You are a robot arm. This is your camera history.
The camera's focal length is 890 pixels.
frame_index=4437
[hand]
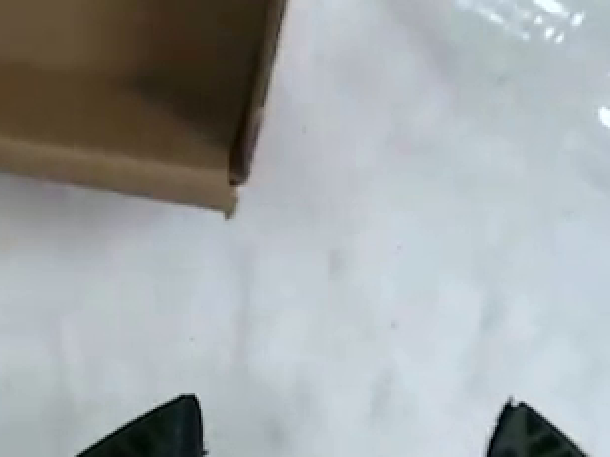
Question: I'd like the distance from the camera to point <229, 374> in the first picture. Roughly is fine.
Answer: 169 mm

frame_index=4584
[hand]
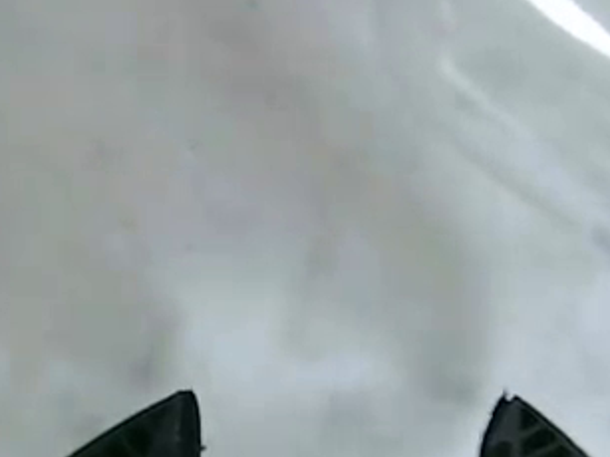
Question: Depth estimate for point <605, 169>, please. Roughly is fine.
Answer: 118 mm

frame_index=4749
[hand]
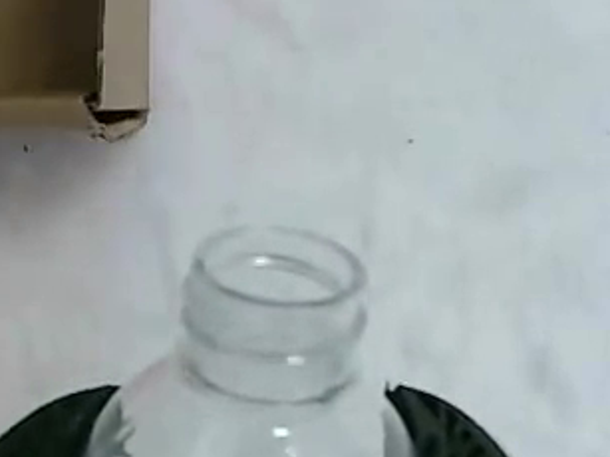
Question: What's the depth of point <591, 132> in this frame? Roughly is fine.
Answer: 203 mm

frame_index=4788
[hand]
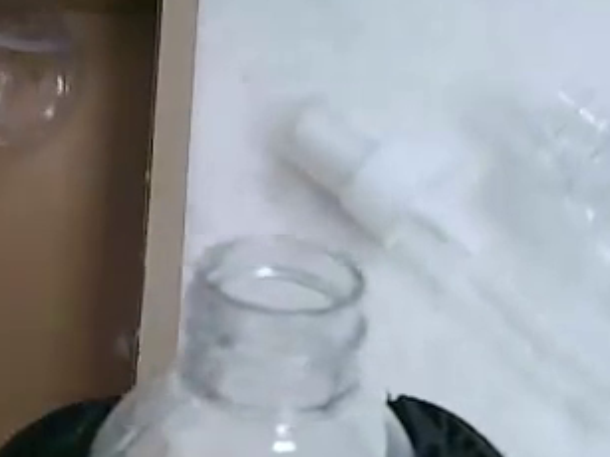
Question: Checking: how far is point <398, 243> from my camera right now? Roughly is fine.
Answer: 244 mm

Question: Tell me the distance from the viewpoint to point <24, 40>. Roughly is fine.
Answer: 276 mm

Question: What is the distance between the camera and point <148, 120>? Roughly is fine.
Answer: 275 mm

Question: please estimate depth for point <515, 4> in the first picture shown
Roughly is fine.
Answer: 153 mm

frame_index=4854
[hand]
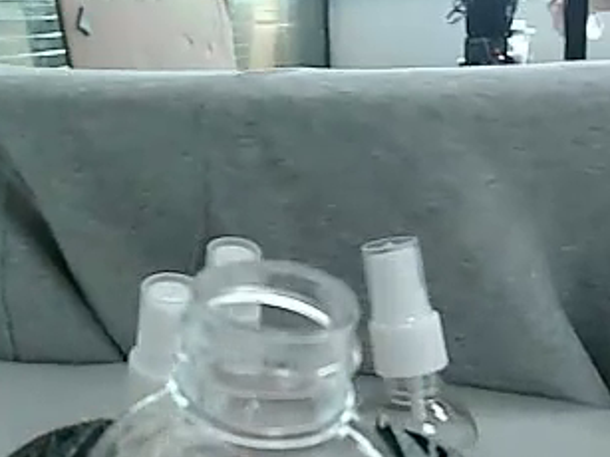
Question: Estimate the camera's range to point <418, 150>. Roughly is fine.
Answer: 475 mm

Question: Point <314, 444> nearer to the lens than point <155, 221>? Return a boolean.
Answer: true

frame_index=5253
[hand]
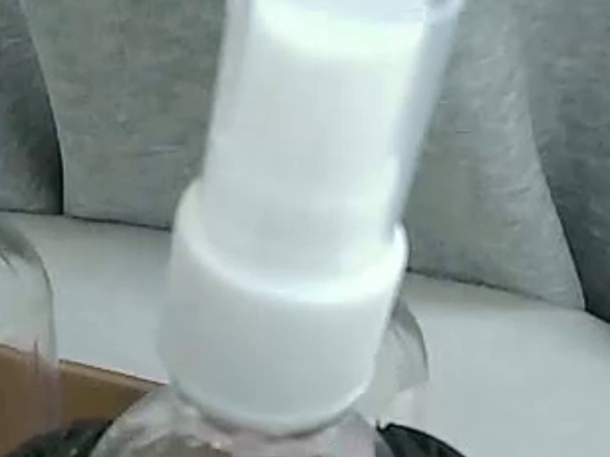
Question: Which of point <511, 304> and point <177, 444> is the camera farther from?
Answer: point <511, 304>

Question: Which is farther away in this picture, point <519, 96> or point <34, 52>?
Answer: point <34, 52>

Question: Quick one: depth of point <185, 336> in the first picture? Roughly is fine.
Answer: 167 mm

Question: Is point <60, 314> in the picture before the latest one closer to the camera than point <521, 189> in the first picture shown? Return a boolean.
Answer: false

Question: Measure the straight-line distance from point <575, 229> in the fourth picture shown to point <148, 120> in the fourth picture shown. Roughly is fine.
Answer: 128 mm

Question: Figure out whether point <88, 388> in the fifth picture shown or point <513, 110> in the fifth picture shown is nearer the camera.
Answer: point <513, 110> in the fifth picture shown

